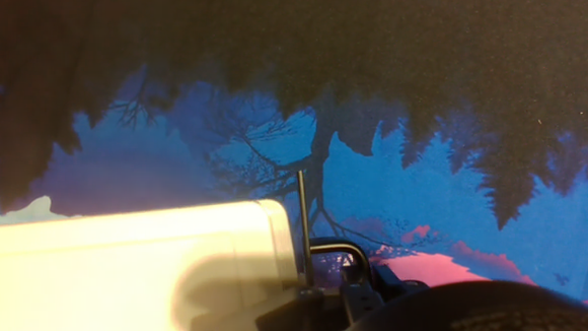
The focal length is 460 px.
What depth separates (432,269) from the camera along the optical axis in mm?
372

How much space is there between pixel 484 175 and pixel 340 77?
14.2 cm

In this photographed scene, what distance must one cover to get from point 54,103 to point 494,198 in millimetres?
370

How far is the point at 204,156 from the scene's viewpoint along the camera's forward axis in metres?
0.38

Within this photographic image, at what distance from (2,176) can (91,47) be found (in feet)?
0.42

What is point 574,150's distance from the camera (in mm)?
379

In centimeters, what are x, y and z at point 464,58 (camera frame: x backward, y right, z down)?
(-38.4, 14.2, -8.9)

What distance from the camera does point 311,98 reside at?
0.38 m

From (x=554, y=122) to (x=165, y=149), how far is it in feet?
1.05

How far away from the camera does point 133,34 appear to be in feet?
1.26

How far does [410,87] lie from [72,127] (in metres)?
0.28

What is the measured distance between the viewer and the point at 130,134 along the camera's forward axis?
37.9 centimetres

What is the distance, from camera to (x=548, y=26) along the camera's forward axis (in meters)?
0.39

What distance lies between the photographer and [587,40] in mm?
385

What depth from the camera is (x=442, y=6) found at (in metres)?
0.39

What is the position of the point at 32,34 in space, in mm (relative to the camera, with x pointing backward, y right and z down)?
(-383, -217, -109)

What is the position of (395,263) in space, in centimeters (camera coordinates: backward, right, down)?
(-37.3, 8.3, 8.0)

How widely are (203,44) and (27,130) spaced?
6.33 inches
